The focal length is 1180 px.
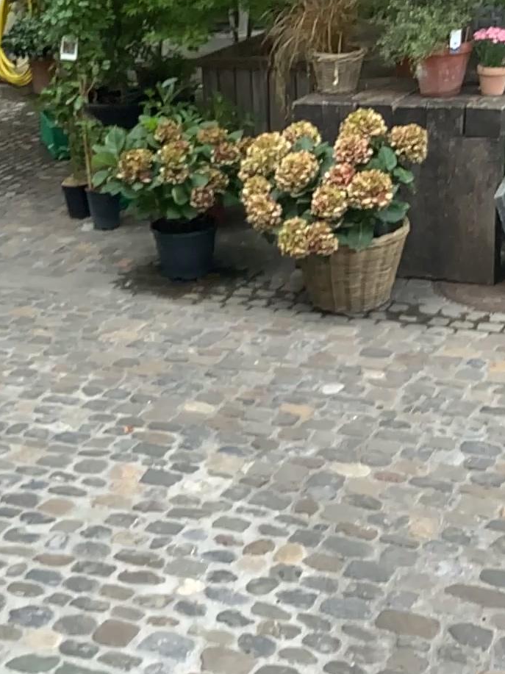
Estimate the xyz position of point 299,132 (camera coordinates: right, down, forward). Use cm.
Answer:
(19, -82, 475)

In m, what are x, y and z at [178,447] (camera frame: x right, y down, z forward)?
(-0.23, 0.34, 3.61)

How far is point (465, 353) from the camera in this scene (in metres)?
4.31

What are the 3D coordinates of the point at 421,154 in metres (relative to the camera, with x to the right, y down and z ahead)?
(0.69, -0.75, 4.92)

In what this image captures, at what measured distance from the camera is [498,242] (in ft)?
16.3

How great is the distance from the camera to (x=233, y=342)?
14.9 ft

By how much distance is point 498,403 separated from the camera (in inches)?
151

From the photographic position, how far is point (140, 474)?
3430mm

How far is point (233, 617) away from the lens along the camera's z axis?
272 cm

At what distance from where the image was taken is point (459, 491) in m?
3.27

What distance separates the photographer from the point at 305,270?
482cm

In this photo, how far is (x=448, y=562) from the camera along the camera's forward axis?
292 cm
